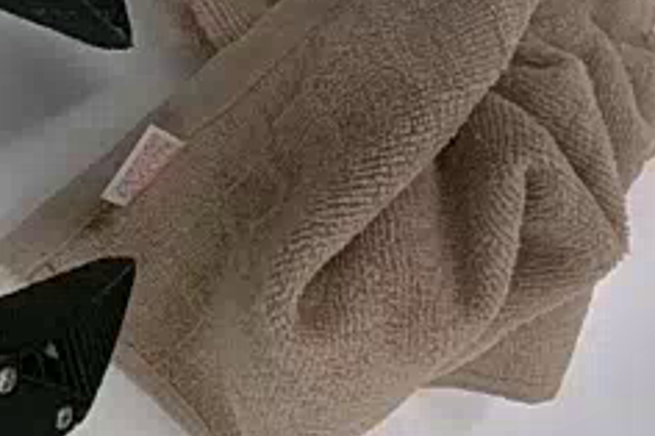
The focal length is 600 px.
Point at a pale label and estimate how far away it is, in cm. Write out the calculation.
Location: (142, 165)
Edges: (116, 203), (168, 131)
Size in the image = √((168 - 116)² + (203 - 131)²) = 89 px
Physical size ≈ 3.0 cm
Depth = focal length × physical size / size in the image = 600 × 3.0 / 89 = 20.2 cm
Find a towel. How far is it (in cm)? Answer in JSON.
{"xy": [381, 140], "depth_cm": 16.4}
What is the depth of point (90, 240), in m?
0.198
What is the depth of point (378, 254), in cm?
16.0
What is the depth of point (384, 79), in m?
0.173
